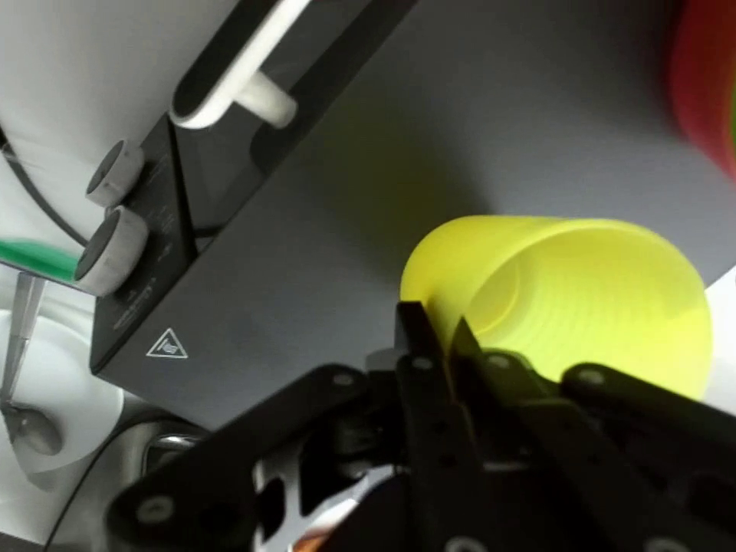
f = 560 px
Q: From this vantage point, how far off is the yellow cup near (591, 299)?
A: Estimated at 20.8 centimeters.
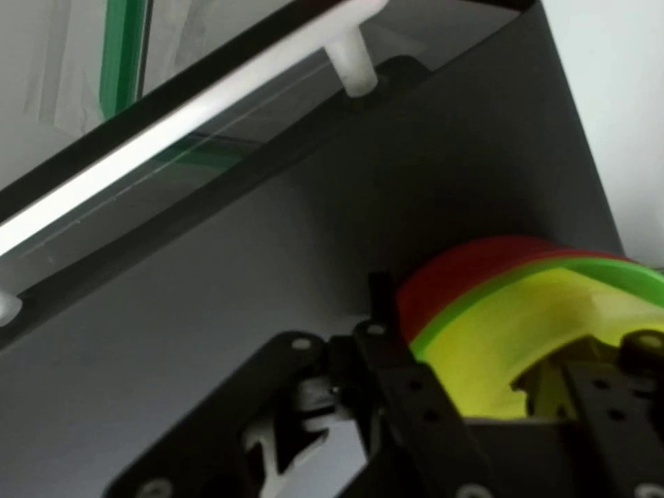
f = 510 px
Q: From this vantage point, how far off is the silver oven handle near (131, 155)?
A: Estimated at 16.2 centimeters.
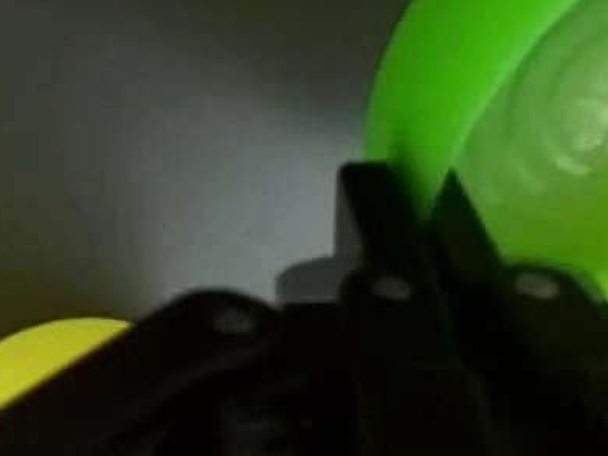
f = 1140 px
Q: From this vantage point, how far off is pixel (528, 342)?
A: Estimated at 12.1 centimeters.
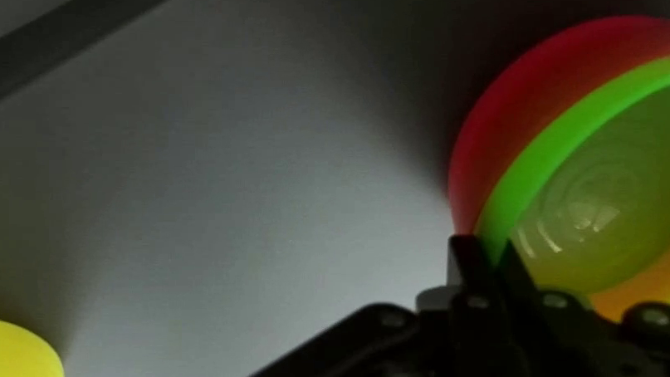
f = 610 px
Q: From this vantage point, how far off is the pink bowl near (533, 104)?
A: Estimated at 16.1 centimeters.
